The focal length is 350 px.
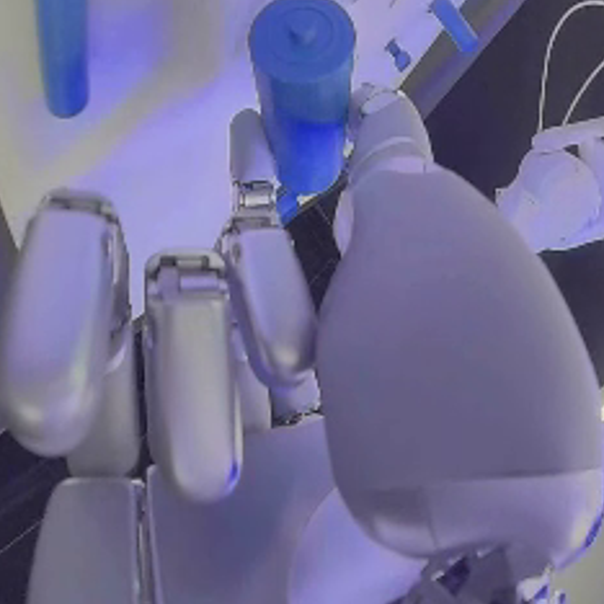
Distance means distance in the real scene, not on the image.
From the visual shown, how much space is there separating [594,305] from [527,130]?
0.551 metres

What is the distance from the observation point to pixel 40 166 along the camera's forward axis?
10.6 cm

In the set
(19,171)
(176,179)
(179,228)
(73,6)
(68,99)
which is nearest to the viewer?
(73,6)

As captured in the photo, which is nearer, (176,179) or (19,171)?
(19,171)

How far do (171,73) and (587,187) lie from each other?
14.10 inches

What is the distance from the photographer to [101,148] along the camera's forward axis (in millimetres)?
126

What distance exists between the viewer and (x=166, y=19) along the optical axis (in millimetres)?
97

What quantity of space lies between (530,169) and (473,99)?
46.7cm

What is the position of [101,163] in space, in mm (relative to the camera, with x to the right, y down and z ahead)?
(-89, -45, 133)

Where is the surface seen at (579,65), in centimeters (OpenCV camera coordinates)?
(55.9, -35.2, 48.1)

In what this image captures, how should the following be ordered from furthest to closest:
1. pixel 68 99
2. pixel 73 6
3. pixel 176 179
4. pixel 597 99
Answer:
pixel 597 99 → pixel 176 179 → pixel 68 99 → pixel 73 6

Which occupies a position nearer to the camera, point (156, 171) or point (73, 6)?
point (73, 6)

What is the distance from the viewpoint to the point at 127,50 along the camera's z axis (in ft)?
0.317

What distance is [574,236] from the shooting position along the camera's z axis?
0.928 ft

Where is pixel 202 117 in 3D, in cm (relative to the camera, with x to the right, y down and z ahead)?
(-5.2, -7.3, 16.1)

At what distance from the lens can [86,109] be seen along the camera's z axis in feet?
0.339

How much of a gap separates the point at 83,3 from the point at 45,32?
0.012 meters

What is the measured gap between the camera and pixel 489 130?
2.189ft

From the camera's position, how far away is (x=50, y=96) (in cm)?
7.6

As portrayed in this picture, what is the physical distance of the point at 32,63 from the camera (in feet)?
0.241

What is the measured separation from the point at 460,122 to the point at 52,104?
2.684 feet

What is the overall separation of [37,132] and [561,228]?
39.9cm

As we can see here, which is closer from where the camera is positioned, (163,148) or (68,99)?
(68,99)
